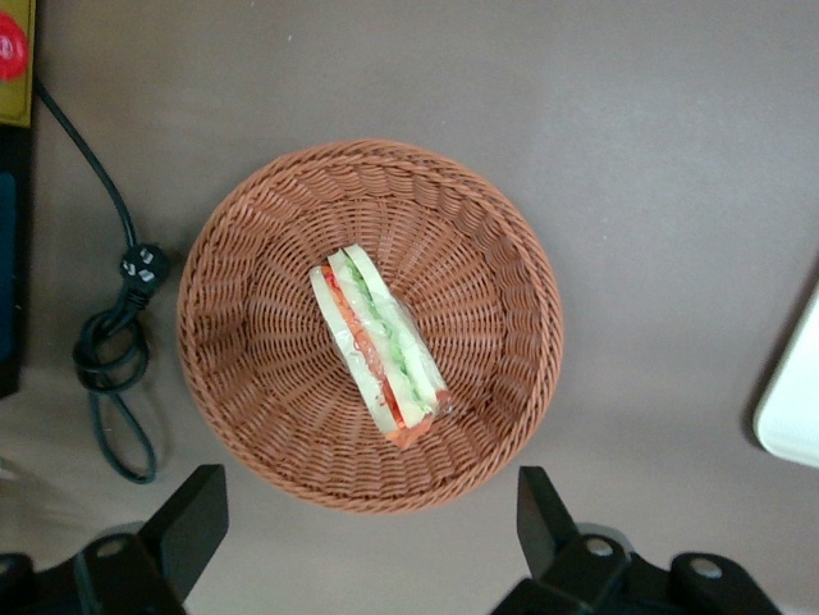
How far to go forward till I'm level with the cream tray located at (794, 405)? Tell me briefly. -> 0.254 m in the pointing direction.
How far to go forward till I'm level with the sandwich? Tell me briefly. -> 0.176 m in the pointing direction.
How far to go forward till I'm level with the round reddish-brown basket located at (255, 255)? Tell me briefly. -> 0.252 m in the pointing direction.
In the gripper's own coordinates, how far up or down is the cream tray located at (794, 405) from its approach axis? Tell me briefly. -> Move the gripper 0.070 m down.
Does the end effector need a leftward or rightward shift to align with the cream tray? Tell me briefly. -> Right, judging by the image.
